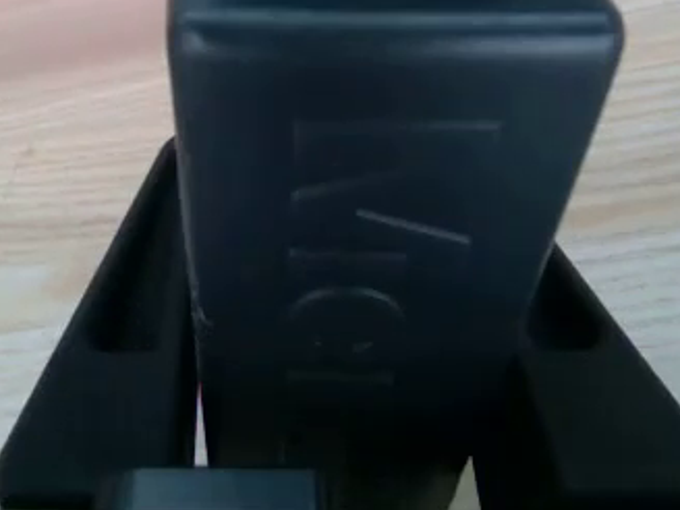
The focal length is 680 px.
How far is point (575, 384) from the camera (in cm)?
7.8
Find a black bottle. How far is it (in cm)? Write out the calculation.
Pixel: (394, 30)
Opposite edges: (177, 133), (591, 133)
Size in the image = 591 - 177 = 414 px
Real size ≈ 3.4 cm
Depth = focal length · real size / size in the image = 680 · 3.4 / 414 = 5.6 cm
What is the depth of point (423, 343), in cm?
7.3
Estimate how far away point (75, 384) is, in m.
0.076
